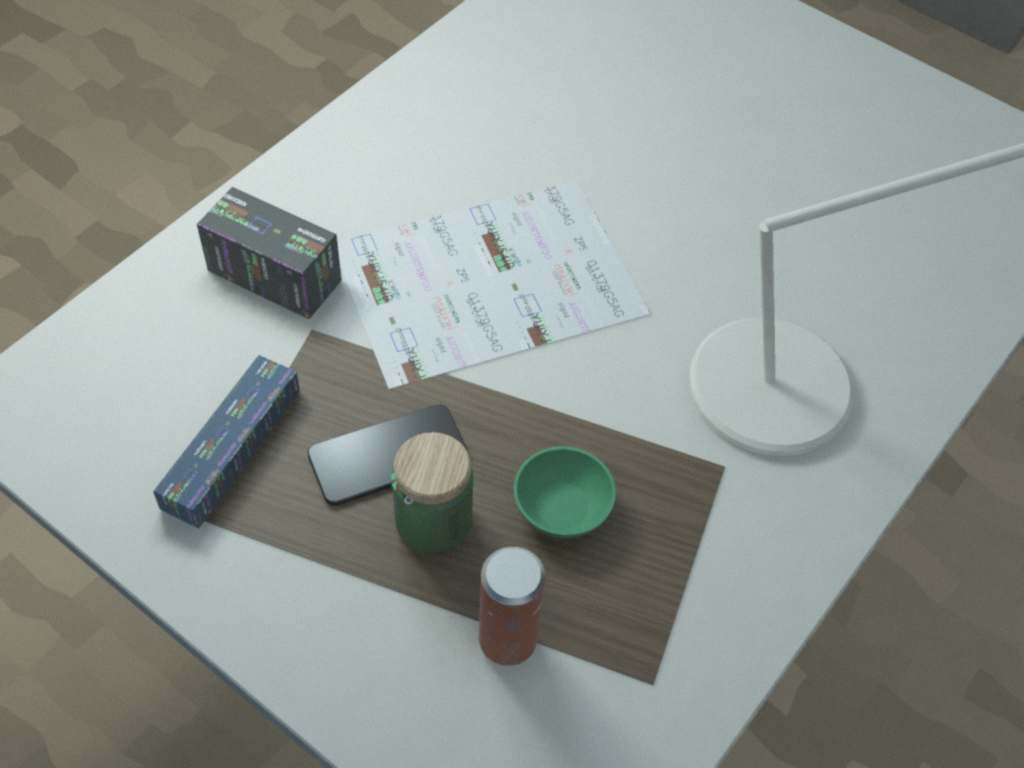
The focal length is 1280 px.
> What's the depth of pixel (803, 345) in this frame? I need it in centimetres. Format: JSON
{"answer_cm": 135}
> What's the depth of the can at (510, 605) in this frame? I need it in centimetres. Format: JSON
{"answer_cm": 104}
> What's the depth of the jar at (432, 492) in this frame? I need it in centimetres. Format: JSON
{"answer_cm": 113}
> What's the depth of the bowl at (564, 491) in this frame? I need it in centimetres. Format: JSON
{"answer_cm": 125}
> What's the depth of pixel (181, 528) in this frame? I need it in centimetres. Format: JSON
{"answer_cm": 122}
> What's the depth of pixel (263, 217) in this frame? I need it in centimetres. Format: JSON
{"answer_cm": 135}
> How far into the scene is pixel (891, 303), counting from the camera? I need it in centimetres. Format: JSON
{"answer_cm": 141}
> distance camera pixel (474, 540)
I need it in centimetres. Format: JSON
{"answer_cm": 122}
